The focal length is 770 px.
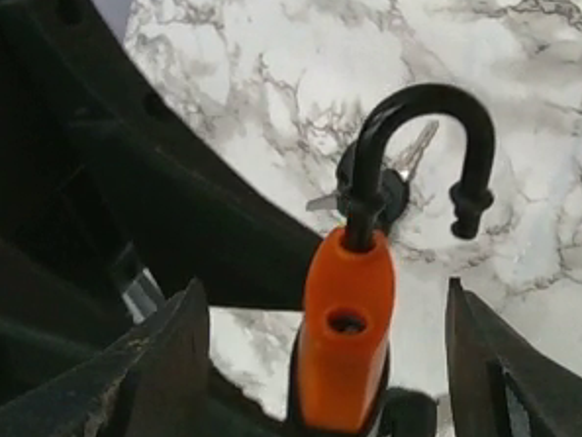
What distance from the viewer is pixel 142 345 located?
0.115 meters

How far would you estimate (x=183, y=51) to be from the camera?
2.077 ft

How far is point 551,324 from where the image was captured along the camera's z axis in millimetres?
326

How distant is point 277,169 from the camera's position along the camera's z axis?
0.511 metres

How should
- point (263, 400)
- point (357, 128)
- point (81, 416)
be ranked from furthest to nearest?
point (263, 400), point (357, 128), point (81, 416)

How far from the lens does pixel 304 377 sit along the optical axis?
168 millimetres

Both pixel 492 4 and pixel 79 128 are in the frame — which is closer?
pixel 79 128

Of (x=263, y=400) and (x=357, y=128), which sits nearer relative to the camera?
(x=357, y=128)

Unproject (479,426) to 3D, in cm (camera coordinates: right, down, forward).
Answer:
(2.7, 2.9, 10.8)

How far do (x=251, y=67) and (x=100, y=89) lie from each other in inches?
13.72

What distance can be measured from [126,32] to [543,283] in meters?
0.526

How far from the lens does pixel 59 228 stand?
0.708 feet

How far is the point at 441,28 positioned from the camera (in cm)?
38.7

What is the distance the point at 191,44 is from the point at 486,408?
0.557m

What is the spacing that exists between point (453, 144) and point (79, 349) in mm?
254

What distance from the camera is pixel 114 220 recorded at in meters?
0.230

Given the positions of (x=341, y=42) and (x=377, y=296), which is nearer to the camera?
(x=377, y=296)

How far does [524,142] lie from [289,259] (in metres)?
0.178

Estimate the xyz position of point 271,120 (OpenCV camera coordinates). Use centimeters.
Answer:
(-1.2, -6.6, 51.8)

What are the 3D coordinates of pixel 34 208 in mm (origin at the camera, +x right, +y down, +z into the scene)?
(-67, -3, 207)

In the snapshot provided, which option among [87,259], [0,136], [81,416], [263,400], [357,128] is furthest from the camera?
[263,400]

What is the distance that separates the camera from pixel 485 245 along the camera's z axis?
1.176 feet

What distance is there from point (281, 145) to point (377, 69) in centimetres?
10.2
